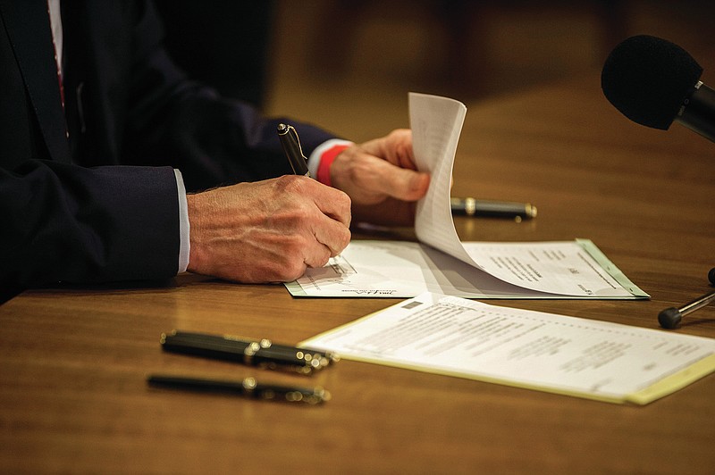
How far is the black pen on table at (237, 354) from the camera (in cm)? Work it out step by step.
Edge pixels: (160, 337), (335, 363)
Real span ≈ 14.7 cm
Span in pixels = √((335 − 160)² + (363 − 337)²) = 177 px
Focal length ≈ 2430 px
Depth = focal length × real span ÷ span in pixels = 2430 × 14.7 ÷ 177 = 201.8 cm
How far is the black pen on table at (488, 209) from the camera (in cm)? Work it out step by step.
Edge pixels: (451, 206), (537, 213)
Real span ≈ 9.3 cm
Span in pixels = √((537 − 451)² + (213 − 206)²) = 86 px
Depth = focal length × real span ÷ span in pixels = 2430 × 9.3 ÷ 86 = 262.8 cm
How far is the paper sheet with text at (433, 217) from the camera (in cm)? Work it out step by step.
Edge pixels: (285, 287), (642, 290)
Real span ≈ 34.3 cm
Span in pixels = √((642 − 285)² + (290 − 287)²) = 357 px
Depth = focal length × real span ÷ span in pixels = 2430 × 34.3 ÷ 357 = 233.5 cm
